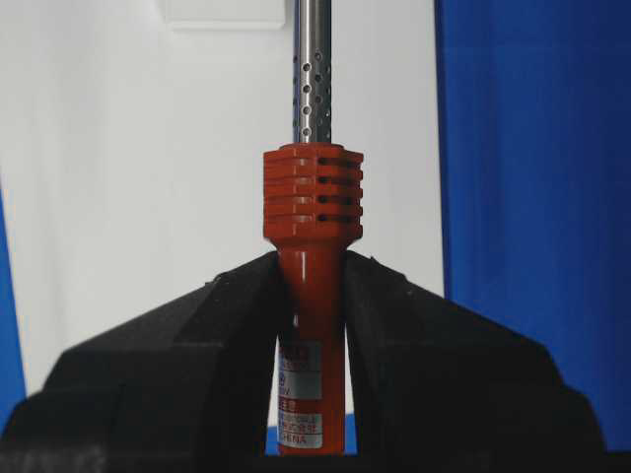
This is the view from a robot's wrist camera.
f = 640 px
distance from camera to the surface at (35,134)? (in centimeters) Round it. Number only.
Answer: 30
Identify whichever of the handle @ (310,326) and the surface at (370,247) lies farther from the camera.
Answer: surface at (370,247)
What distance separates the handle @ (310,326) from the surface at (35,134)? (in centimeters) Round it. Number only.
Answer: 21
